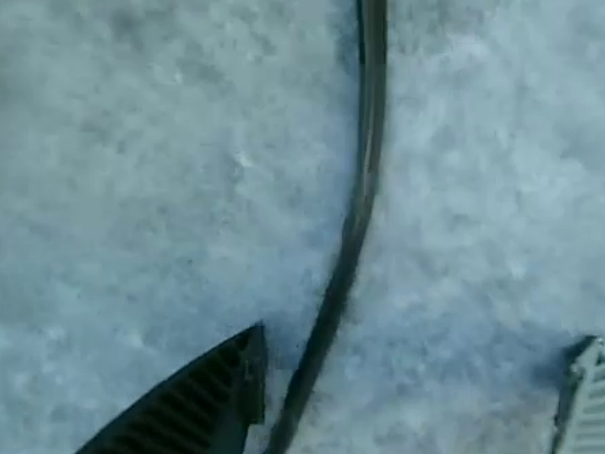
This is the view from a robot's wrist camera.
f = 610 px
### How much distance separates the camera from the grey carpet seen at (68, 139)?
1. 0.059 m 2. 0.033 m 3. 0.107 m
3.

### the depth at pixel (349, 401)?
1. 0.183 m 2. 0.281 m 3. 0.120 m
3.

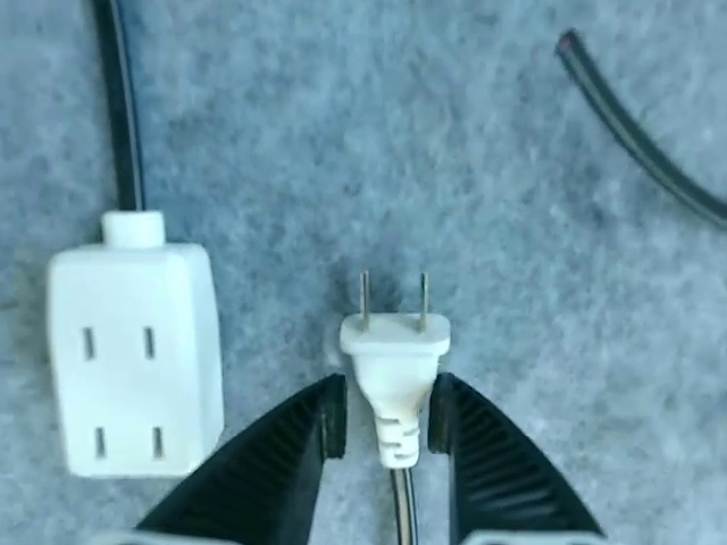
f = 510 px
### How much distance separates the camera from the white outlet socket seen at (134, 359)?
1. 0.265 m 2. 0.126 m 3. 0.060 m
2.

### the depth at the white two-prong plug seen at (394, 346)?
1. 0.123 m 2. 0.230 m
1.

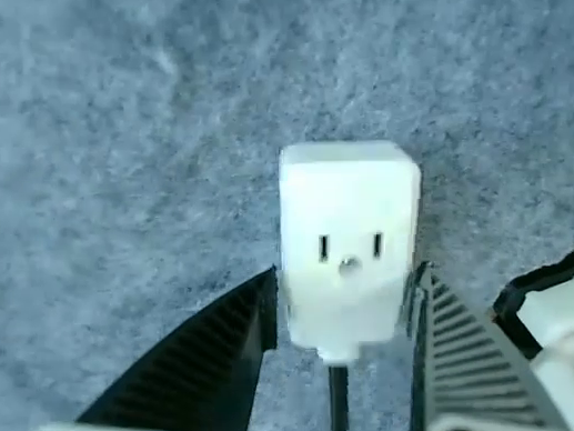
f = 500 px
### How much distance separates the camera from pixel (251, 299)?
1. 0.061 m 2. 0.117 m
2.

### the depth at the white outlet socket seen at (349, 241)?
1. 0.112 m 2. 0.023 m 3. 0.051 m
1.

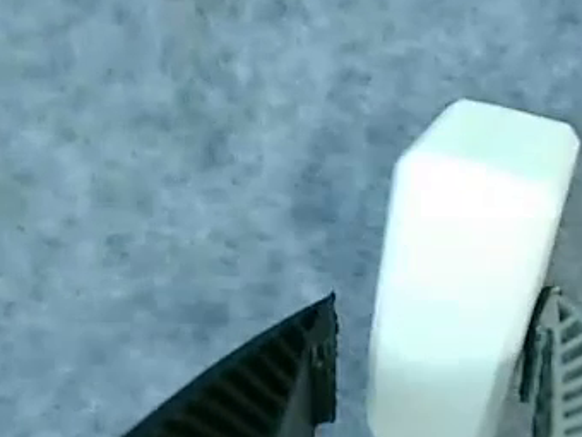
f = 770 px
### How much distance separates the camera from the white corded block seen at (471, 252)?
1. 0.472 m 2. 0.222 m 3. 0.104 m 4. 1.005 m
3.

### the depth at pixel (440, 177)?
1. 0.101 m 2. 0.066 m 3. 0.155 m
1.

